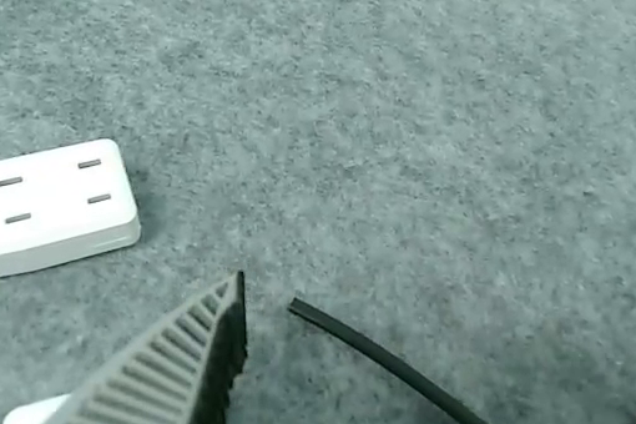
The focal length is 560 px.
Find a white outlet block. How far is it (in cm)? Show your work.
Pixel: (38, 208)
Opposite edges: (12, 157), (40, 268)
Apparent size = sqrt((40 - 12)^2 + (268 - 157)^2) = 114 px
Physical size ≈ 3.4 cm
Distance = focal length * physical size / apparent size = 560 * 3.4 / 114 = 16.7 cm
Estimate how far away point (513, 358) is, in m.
0.200
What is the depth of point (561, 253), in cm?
23.0
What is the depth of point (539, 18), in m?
0.305
